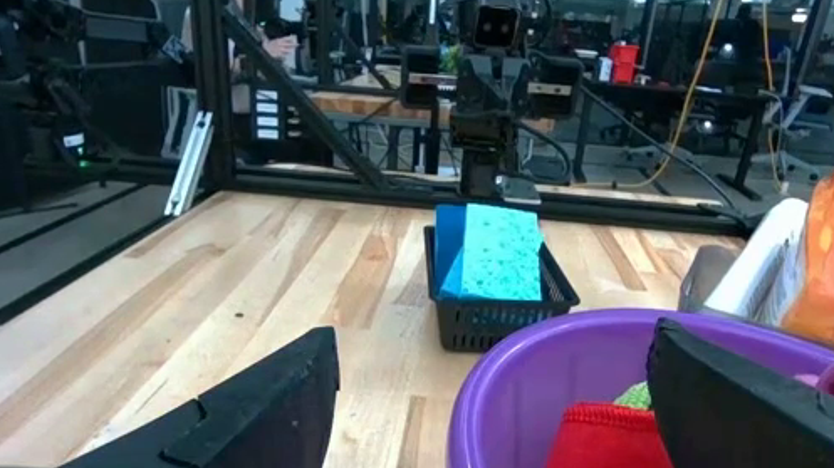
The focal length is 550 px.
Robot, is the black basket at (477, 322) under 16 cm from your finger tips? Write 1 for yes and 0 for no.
0
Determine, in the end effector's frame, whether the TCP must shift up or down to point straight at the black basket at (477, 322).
down
